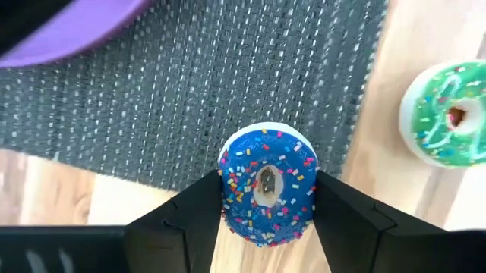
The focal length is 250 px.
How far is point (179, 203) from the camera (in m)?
0.072
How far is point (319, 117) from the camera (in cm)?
12.8
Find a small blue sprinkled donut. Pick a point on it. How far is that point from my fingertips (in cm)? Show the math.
Where the fingertips would meet: at (267, 182), depth ≈ 11.0 cm
Small blue sprinkled donut: at (267, 160), depth ≈ 9.4 cm
Forward = object depth − fingertip depth = 9.4 − 11.0 = -1.6 cm
Right of the fingertips ≈ -0.1 cm
Down from the fingertips ≈ -1.1 cm
Straight-line distance = √(forward² + right² + down²) = √((-1.6)² + (-0.1)² + (-1.1)²) = 1.9 cm
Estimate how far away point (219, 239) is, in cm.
14.2
